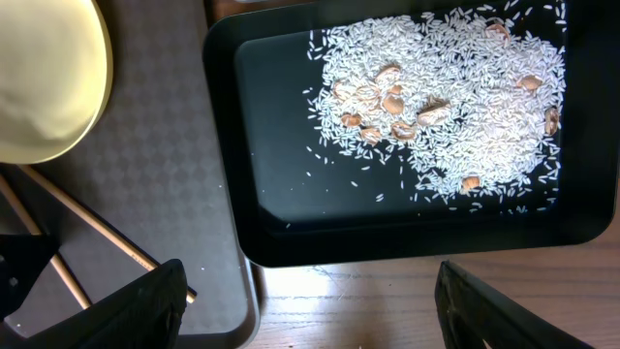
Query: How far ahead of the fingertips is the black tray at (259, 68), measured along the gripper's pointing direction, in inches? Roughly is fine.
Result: 8
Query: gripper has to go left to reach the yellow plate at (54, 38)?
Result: yes
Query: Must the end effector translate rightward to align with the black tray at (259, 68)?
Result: no
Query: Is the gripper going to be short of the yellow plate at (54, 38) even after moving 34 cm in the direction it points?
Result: no
